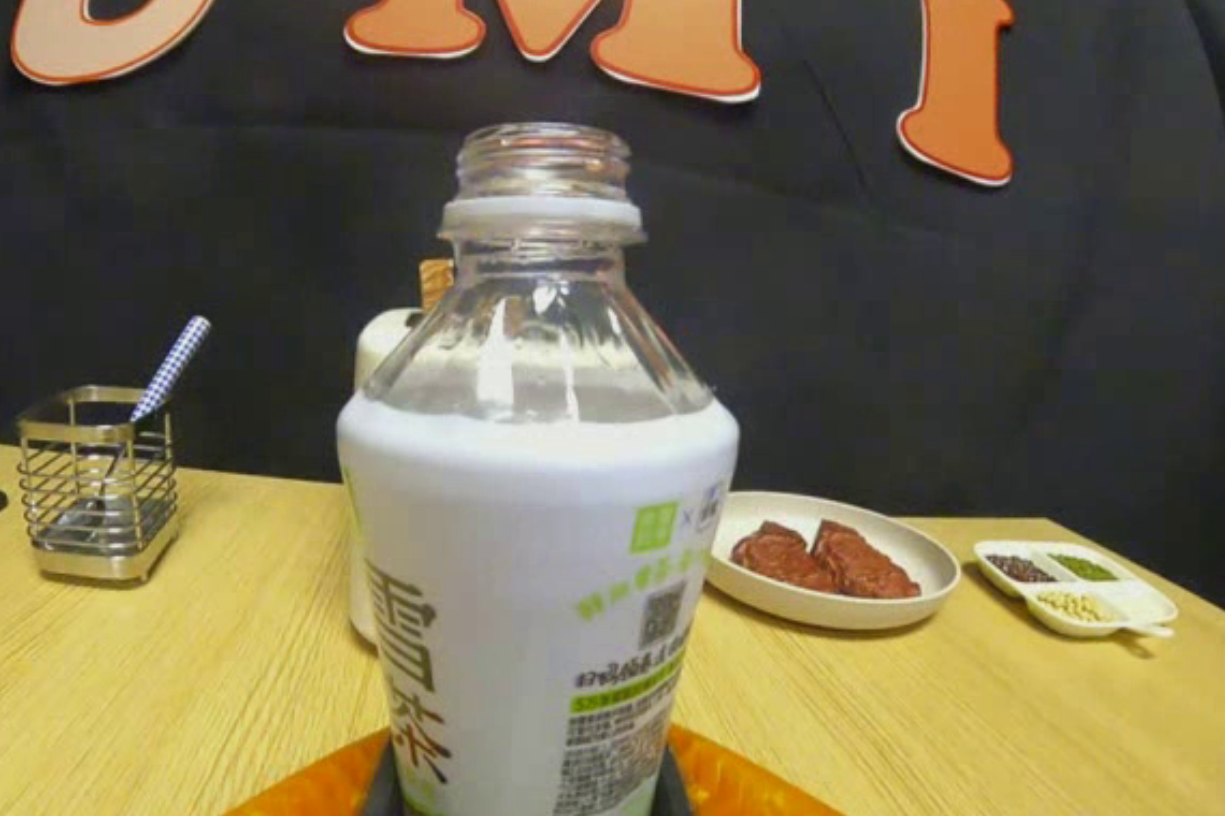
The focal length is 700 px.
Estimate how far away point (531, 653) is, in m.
0.09
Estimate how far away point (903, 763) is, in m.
0.24
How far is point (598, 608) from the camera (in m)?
0.09
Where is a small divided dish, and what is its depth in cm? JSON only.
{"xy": [1041, 567], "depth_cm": 42.4}
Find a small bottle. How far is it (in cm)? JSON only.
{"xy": [536, 428], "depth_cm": 8.1}
